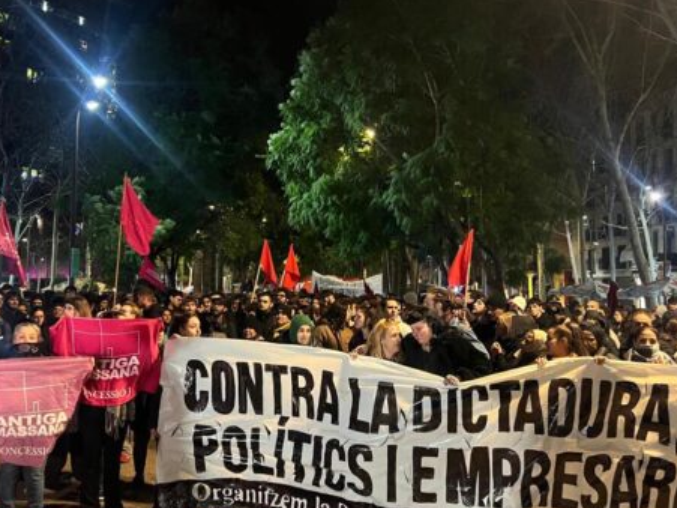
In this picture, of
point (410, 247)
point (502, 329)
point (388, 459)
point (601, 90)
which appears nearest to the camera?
point (388, 459)

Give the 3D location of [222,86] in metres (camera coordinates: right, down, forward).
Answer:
(-5.06, -7.33, 34.57)

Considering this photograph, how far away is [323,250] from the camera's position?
132 feet

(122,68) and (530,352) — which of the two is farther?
(122,68)

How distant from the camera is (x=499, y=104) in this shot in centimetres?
2521

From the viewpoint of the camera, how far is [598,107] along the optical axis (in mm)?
25421

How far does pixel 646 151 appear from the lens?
39.5 metres

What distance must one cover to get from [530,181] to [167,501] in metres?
20.4

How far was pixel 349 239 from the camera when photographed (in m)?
27.9

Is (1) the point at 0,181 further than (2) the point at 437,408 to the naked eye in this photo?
Yes

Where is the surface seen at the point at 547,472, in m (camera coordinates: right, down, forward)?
(1.59, 1.66, 6.09)

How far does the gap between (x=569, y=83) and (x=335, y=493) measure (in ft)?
78.3

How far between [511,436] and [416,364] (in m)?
1.16

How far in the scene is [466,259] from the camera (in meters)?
14.4

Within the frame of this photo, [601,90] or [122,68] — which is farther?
[122,68]

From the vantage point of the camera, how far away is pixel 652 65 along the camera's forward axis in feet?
85.4

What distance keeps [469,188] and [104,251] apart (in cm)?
1727

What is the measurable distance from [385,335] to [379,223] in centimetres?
2017

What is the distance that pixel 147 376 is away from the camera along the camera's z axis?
7.20m

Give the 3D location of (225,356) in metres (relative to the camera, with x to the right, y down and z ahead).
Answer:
(-0.96, 0.88, 6.75)

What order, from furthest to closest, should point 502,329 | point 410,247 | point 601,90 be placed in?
point 410,247 → point 601,90 → point 502,329

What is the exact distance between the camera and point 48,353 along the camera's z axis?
23.7 ft

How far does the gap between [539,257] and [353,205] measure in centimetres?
1877
